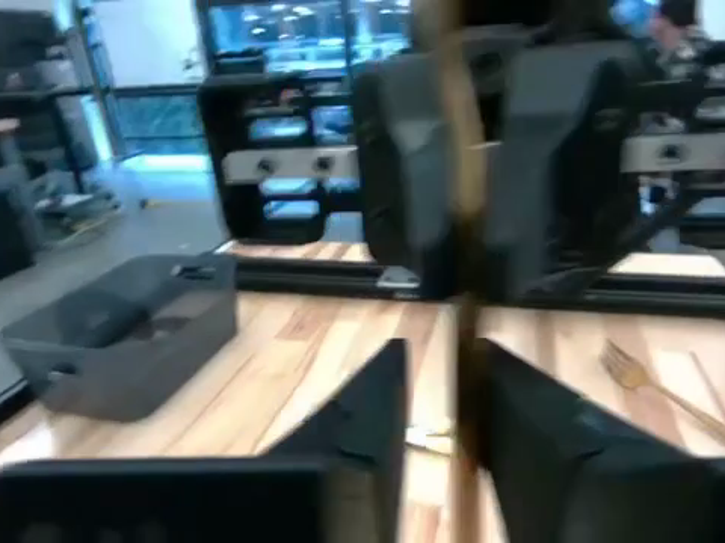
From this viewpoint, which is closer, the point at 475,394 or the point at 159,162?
the point at 475,394

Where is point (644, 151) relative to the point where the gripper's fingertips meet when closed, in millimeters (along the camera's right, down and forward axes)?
(58, -52, 18)

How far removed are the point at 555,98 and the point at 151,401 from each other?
0.446 metres

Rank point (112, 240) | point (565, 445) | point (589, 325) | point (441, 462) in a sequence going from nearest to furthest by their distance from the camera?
point (565, 445) → point (441, 462) → point (589, 325) → point (112, 240)

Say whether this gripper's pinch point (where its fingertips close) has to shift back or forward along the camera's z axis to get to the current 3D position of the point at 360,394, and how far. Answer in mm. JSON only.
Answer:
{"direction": "back", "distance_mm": 32}

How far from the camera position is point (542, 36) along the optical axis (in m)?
0.142

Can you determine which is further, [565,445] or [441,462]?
[441,462]

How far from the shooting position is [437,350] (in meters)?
0.505

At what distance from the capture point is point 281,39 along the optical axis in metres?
4.140

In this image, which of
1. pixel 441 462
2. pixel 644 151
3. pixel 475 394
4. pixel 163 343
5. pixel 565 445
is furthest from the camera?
pixel 163 343

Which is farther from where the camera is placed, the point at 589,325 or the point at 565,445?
the point at 589,325

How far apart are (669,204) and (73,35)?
15.920ft

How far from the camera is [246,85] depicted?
15.6 centimetres

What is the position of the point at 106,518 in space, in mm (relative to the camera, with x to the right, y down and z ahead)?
(-19, 18, 37)

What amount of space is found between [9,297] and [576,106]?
3304 millimetres

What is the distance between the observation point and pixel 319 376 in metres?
0.483

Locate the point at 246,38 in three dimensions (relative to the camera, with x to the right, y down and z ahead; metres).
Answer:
(-0.964, -1.967, 4.194)

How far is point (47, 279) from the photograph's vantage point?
294.5cm

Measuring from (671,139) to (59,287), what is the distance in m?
3.246

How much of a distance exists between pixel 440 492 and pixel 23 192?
3.578 metres

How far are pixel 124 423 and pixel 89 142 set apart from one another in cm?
470.0

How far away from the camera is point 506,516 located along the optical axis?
0.079m

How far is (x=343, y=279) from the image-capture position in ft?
2.120

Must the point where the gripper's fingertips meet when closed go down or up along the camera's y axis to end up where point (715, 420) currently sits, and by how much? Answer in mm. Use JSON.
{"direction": "down", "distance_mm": 101}

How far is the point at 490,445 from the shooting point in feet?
0.286

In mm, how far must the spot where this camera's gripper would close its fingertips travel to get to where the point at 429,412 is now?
331

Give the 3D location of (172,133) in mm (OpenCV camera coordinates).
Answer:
(-1805, -1324, 4813)
